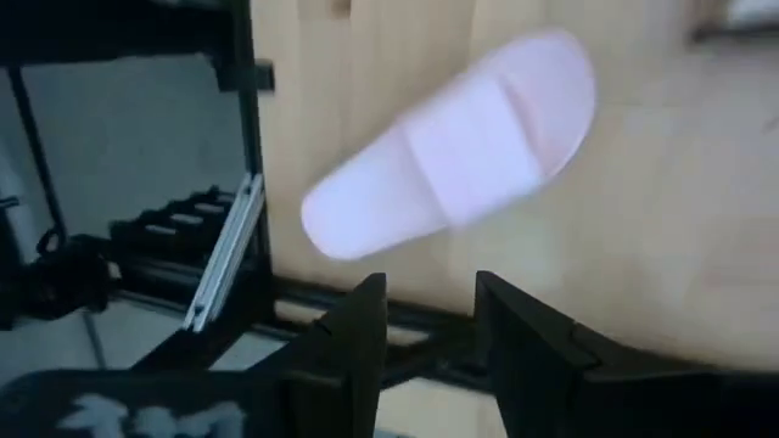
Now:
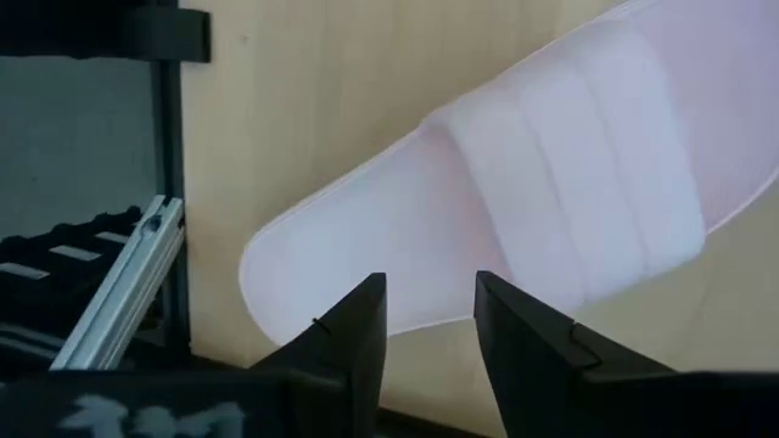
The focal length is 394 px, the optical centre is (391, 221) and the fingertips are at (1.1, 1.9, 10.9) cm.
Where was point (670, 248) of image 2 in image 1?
[518, 185]
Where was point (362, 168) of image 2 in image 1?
[362, 153]
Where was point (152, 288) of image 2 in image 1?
[250, 232]
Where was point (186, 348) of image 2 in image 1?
[270, 273]
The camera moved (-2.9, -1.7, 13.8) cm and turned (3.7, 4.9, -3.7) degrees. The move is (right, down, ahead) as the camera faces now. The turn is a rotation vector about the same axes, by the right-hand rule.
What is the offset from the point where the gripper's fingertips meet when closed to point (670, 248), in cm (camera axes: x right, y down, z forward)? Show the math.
Same point in image 1: (518, 185)
Lens distortion: small
With the camera's turn undone = (518, 185) rotated by (-3.7, -4.9, 3.7) degrees = (483, 218)
Parallax in x = 483 - 670 = -187 px
Pixels from centre = 483 - 391 = 92 px
Depth = (focal length × move right - pixels from centre × move ahead) / parallax = (394 × (-2.9) - 92 × 13.8) / (-187) = (-1142.6 - 1269.6) / (-187) = -2412.2 / (-187) = 12.9 cm
Right of the camera ≈ 9.3 cm
Down from the camera ≈ 0.9 cm
From the fingertips = (right, down, depth) - fingertips = (9.3, 0.9, 12.9) - (1.1, 1.9, 10.9) = (8.2, -1.0, 2.0) cm
Would the fingertips close on that exact spot? no
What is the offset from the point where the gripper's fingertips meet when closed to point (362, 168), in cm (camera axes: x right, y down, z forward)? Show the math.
Same point in image 1: (362, 153)
Lens distortion: small, but there's too little parallax to triangulate reliably
Depth ≈ 19.5 cm
Right of the camera = (x - centre x) × depth / focal length = (362 - 391) × 19.5 / 394 = -1.4 cm
Down from the camera = (y - centre y) × depth / focal length = (168 - 221) × 19.5 / 394 = -2.6 cm
From the fingertips = (right, down, depth) - fingertips = (-1.4, -2.6, 19.5) - (1.1, 1.9, 10.9) = (-2.5, -4.5, 8.6) cm
Would the fingertips close on that exact spot? no
